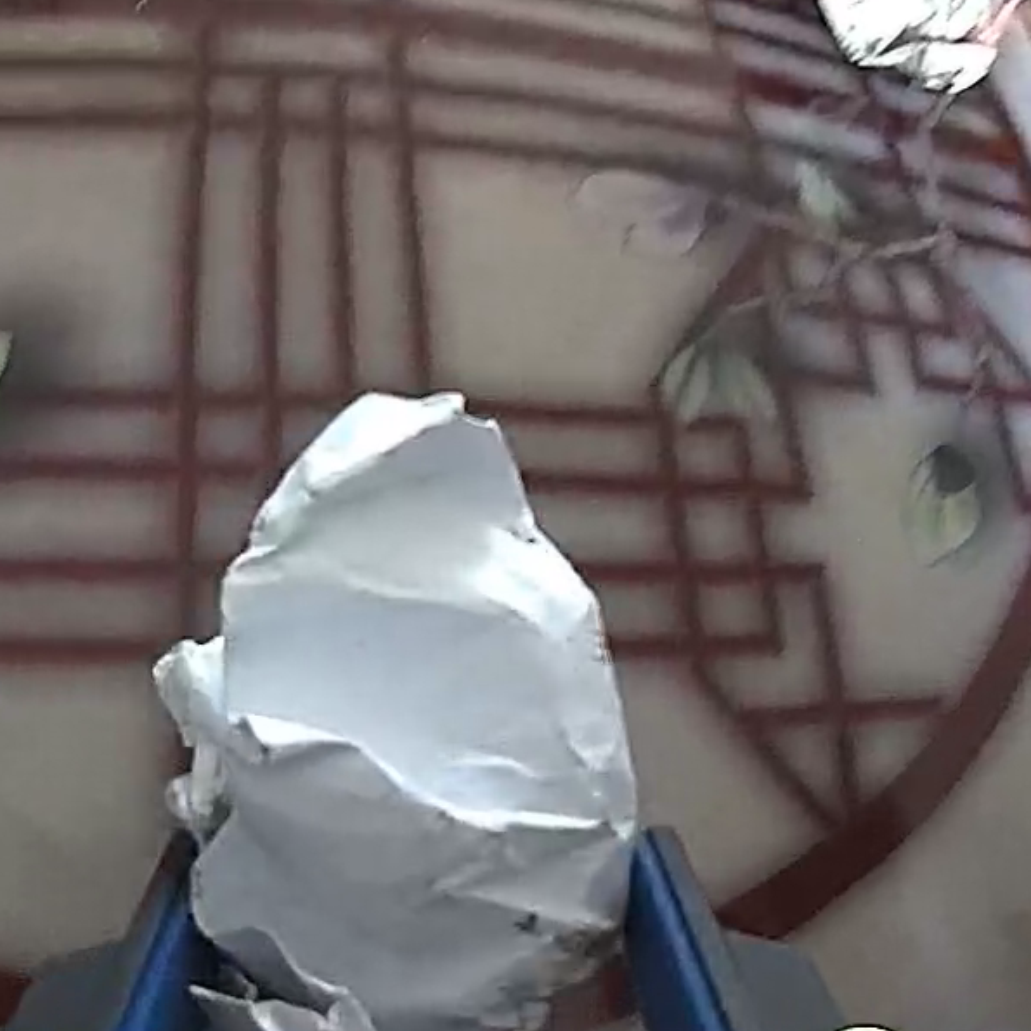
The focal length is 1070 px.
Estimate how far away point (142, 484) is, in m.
0.178
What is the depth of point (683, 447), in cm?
20.7
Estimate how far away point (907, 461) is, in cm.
22.2
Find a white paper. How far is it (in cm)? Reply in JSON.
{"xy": [411, 794], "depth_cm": 9.9}
